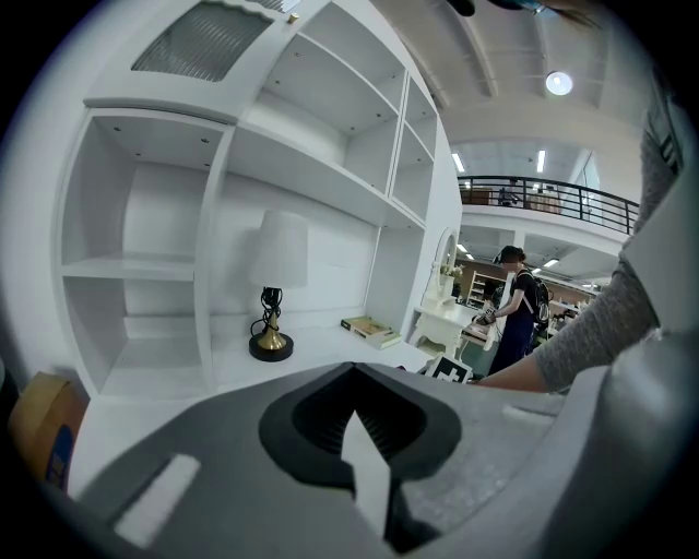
Depth of the spot at pixel (240, 330) minus depth of the spot at pixel (455, 361)?
=> 21.9 cm.
Which one is more in the foreground, the spot at pixel (280, 281) or the spot at pixel (495, 274)?
=> The spot at pixel (280, 281).
What's the camera depth reading for the spot at pixel (412, 156)?
=> 59.2 cm.
Report the depth value at the spot at pixel (395, 308).
=> 73.6 cm.
Can you tell how far the spot at pixel (421, 211) is from the camera?
=> 63.8 cm.
